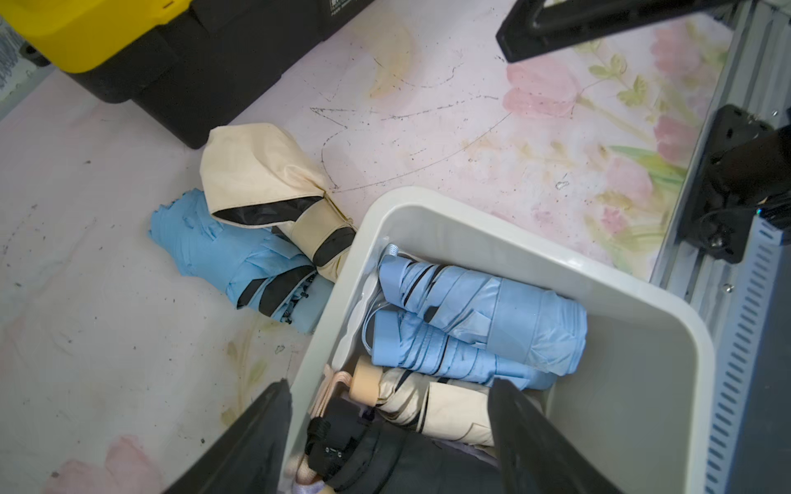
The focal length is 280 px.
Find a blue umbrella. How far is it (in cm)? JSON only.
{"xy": [515, 320], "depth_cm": 19.5}
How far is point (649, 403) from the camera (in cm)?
17.4
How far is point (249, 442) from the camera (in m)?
0.070
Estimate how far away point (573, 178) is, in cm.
34.0
